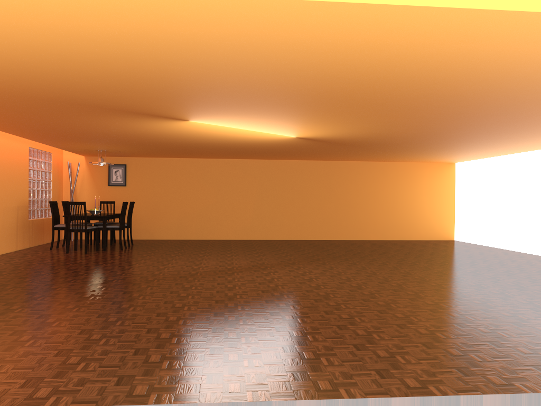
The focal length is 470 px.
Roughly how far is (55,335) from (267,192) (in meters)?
7.28

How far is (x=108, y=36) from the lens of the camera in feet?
8.14

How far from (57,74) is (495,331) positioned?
11.3 feet

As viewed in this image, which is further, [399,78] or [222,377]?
[399,78]

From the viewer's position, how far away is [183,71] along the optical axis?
3.13 metres

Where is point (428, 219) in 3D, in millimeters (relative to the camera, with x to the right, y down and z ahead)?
(3485, 368, 10353)

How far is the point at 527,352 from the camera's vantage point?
8.82ft

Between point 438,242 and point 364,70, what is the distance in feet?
24.3

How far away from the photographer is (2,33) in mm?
2440

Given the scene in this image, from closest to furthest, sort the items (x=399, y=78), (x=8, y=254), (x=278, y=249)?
(x=399, y=78)
(x=8, y=254)
(x=278, y=249)

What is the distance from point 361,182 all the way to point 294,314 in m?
7.04

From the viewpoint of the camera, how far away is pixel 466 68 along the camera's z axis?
300 cm

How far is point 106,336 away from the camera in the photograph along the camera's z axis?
2.91 metres

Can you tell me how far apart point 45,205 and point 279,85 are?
6841 millimetres

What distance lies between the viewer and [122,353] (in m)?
2.59

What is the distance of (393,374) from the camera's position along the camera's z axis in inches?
91.5

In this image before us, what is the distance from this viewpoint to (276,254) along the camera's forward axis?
7.36 metres

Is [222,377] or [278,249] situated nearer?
[222,377]

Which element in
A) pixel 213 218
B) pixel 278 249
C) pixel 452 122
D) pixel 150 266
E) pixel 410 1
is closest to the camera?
pixel 410 1

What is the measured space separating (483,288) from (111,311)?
3.50m

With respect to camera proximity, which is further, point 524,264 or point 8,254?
point 8,254

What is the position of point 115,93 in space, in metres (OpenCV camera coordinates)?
(-1.26, -0.89, 3.82)

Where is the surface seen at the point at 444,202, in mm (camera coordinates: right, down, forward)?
(3858, -18, 10384)
